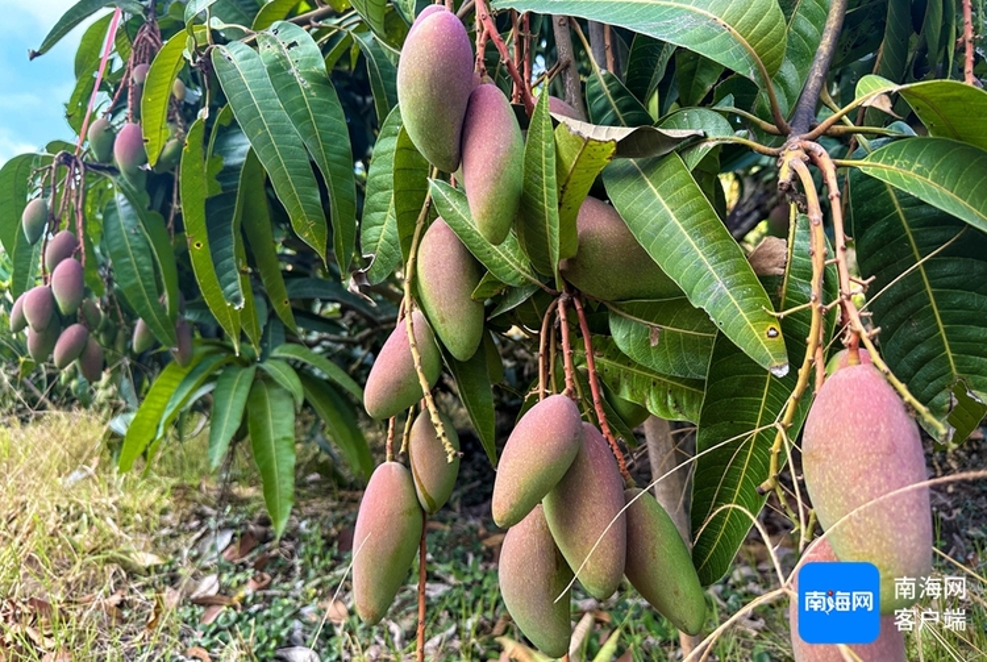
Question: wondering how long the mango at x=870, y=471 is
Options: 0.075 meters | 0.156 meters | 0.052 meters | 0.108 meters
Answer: 0.108 meters

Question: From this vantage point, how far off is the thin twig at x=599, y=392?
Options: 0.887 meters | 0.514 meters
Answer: 0.514 meters

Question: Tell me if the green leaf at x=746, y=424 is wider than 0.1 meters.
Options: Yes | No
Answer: No

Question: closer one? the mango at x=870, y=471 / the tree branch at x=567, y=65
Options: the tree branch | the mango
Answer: the mango

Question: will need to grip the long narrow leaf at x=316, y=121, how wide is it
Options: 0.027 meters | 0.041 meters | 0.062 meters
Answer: 0.041 meters

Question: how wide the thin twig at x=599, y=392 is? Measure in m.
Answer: 0.005 meters

